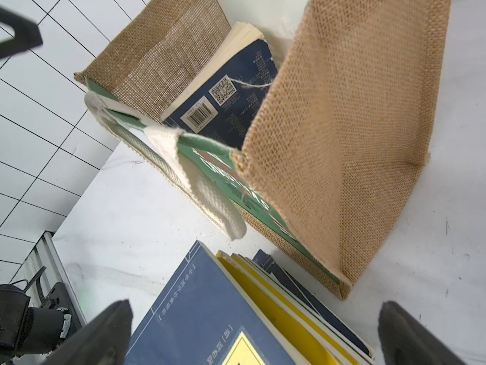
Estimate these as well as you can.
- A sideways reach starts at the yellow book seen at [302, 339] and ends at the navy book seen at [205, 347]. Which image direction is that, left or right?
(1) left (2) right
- 1
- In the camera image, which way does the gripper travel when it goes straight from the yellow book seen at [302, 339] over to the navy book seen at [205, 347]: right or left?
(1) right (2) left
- 2
